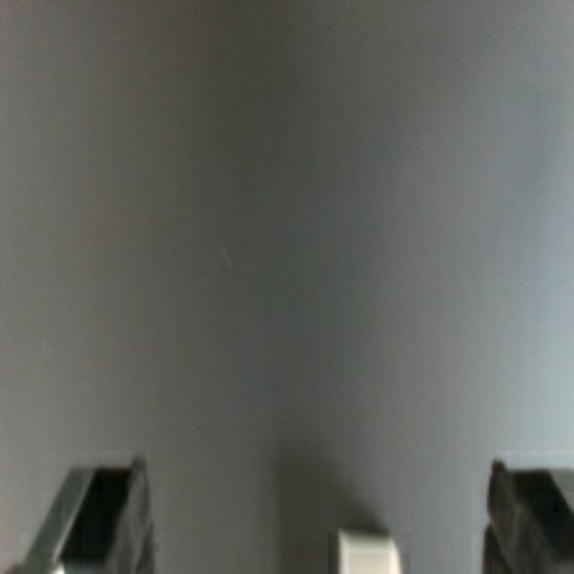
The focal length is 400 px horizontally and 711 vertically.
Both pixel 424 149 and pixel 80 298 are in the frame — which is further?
pixel 80 298

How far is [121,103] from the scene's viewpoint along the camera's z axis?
14.4 cm

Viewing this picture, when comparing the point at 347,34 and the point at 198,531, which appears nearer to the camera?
the point at 347,34

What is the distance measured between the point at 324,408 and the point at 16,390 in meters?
0.130

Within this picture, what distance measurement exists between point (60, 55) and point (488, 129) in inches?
5.83

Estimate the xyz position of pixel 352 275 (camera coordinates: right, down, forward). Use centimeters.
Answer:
(2.2, -0.1, 14.8)

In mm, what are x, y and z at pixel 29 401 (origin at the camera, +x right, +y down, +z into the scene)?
(-111, 28, 172)

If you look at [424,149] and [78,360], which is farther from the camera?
[78,360]

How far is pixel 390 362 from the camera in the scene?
15.4 centimetres

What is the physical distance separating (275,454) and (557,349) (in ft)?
0.356

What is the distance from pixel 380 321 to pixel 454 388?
0.033 m

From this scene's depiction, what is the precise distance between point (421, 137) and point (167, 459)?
0.407 feet

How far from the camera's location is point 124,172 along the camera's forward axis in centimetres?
14.8

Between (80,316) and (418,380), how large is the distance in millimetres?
133

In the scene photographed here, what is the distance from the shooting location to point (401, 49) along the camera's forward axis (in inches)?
5.30

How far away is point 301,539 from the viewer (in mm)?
173

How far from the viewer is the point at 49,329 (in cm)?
16.4

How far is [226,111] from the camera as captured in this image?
14.1cm

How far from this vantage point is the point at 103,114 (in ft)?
0.474

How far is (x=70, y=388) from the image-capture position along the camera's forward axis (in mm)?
169

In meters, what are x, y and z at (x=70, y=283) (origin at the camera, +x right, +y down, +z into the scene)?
(-0.086, 0.000, 0.159)
